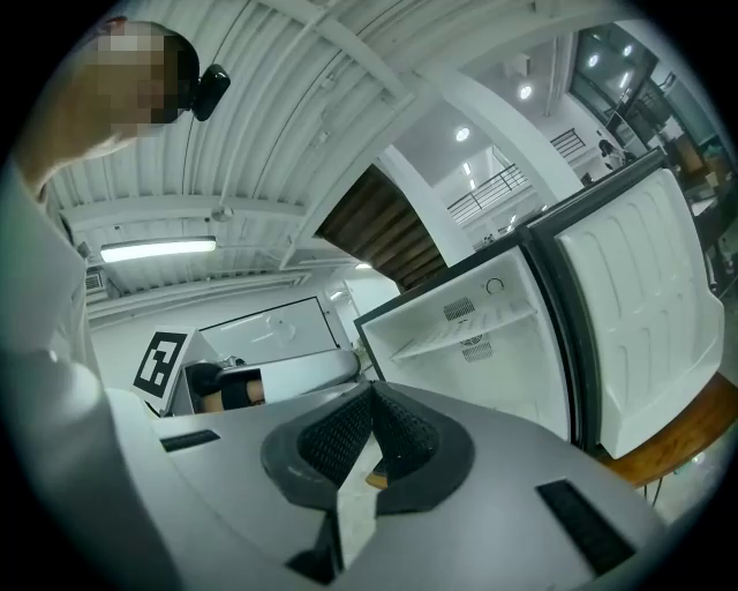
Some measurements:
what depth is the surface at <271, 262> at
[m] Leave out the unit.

2.73

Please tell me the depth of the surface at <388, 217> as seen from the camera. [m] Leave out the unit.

2.33

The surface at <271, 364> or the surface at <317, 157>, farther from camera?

surface at <317, 157>

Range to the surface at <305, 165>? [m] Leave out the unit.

1.53

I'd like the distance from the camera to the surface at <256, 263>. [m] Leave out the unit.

2.58

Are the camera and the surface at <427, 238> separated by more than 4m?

no

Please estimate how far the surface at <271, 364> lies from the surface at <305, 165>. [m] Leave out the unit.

2.09

